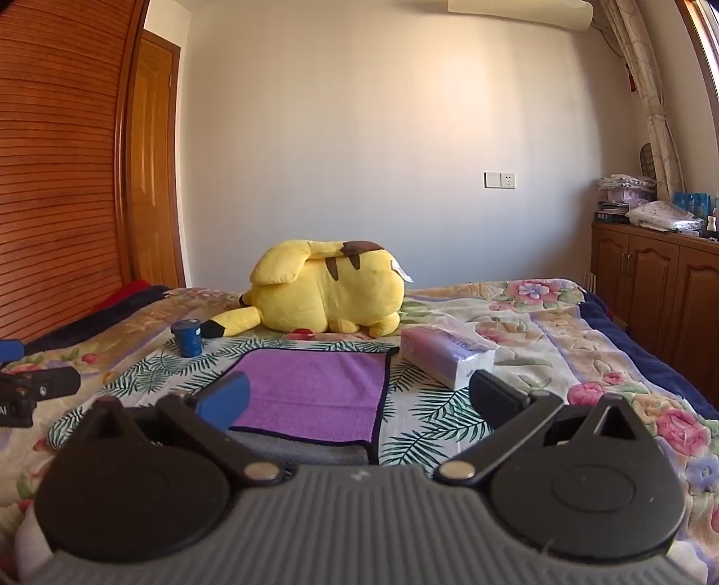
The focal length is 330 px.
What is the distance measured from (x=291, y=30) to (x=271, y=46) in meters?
0.157

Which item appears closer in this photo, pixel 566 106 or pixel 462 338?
pixel 462 338

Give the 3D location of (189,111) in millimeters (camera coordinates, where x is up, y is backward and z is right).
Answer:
(1191, -1711, -1119)

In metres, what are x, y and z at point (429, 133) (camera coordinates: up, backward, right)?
(0.848, -1.581, 0.356)

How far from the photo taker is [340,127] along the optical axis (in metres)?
1.635

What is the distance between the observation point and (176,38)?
1494 mm

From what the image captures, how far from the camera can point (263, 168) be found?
1.754 m

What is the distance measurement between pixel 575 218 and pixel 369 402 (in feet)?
5.632

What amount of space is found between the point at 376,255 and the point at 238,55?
1.795 m

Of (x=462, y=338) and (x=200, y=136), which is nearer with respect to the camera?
(x=462, y=338)

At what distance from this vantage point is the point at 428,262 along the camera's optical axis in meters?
1.761

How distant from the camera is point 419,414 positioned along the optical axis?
43.0cm

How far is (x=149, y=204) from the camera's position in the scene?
158.7cm

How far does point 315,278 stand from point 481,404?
2.306 feet

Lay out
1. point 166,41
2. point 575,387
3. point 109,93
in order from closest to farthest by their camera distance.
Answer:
point 575,387, point 109,93, point 166,41

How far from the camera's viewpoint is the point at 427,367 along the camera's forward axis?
1.758 ft

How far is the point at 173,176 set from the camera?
69.30 inches

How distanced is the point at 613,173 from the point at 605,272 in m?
0.612

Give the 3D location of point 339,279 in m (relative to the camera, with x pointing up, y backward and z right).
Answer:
(0.037, -0.782, -0.051)

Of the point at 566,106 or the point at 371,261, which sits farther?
the point at 566,106

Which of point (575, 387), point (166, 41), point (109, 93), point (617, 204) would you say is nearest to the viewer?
point (575, 387)

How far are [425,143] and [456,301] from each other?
1.034m

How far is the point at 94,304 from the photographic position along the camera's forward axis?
0.779 meters
